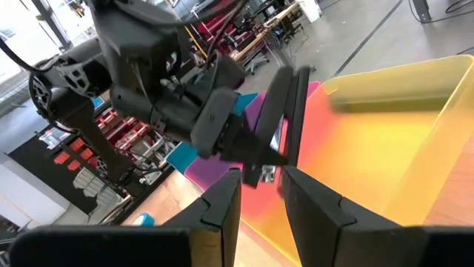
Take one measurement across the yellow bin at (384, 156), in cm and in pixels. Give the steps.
Real span ≈ 19.4 cm
Edges: (323, 84), (460, 152)
Span in pixels = √((460 − 323)² + (152 − 84)²) = 153 px
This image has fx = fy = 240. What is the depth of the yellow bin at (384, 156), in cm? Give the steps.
Distance = focal length × real span / span in pixels = 240 × 19.4 / 153 = 30.4 cm
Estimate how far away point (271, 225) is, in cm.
31.2
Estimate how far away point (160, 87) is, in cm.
25.3
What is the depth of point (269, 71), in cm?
418.2
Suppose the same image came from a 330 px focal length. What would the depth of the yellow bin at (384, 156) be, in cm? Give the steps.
Distance = focal length × real span / span in pixels = 330 × 19.4 / 153 = 41.8 cm
